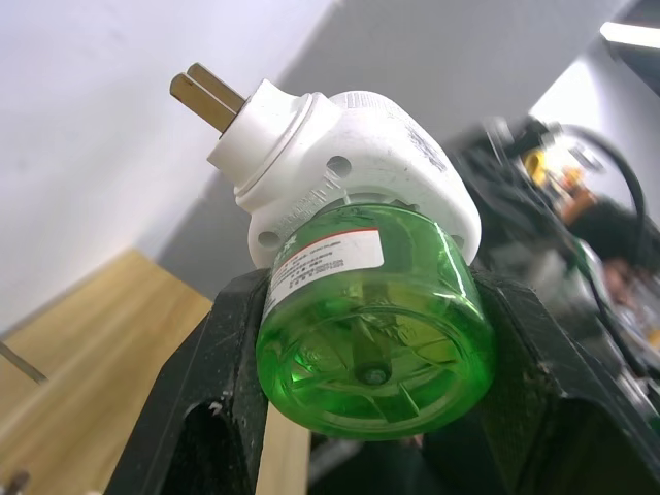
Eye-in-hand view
**From the camera's point of view, is the green bottle at pixel <377, 330> more than 12 cm away? (Y/N)**
N

**How far back from the lens is the spot at <324, 198>?**
9.1 cm

**Can you measure the green bottle at pixel <377, 330> to the spot at <26, 149>?**
22.4 cm

**If you measured from the camera, would the spot at <398, 199> or the spot at <26, 149> be closer?**
the spot at <398, 199>

**Compute the depth of the spot at <85, 111> in camera coordinates.**
23.1 cm

